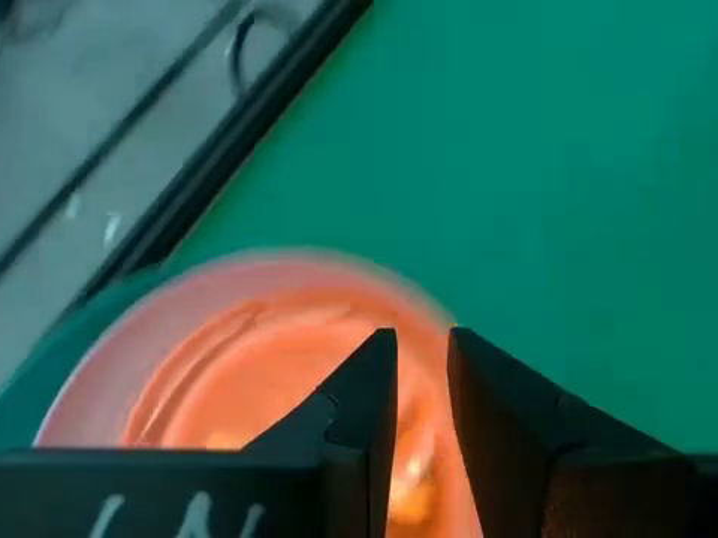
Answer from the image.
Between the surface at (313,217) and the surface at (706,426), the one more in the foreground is the surface at (706,426).
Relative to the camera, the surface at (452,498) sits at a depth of 17.9 centimeters.
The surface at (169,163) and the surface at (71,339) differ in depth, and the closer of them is the surface at (71,339).
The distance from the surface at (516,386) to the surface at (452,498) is 12.5 centimeters.
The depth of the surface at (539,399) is 6.9 centimeters.
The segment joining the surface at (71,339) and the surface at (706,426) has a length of 29.3 centimeters.
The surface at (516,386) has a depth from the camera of 7.4 centimeters.
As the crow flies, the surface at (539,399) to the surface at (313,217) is 23.2 centimeters.
